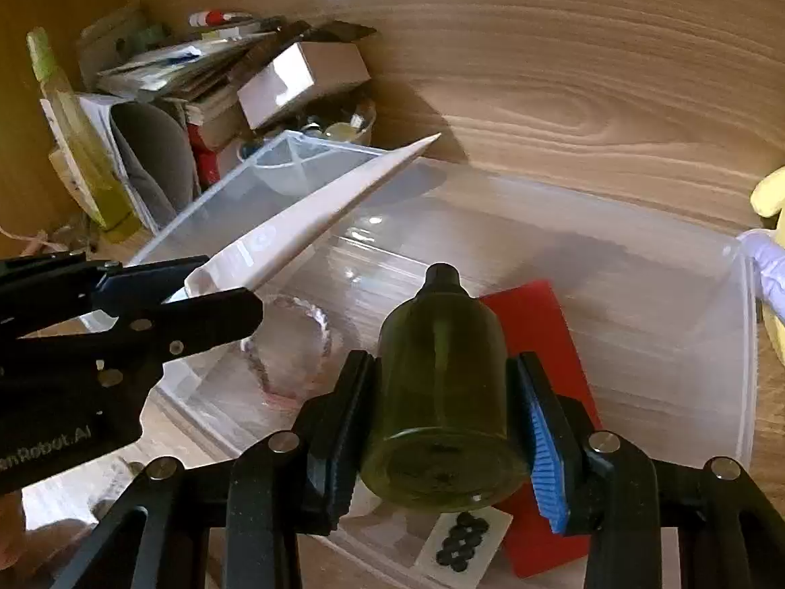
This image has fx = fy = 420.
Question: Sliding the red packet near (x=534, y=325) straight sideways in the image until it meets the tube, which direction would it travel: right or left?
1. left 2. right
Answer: 1

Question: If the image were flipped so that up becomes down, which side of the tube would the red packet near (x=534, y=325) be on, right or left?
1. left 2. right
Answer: 2

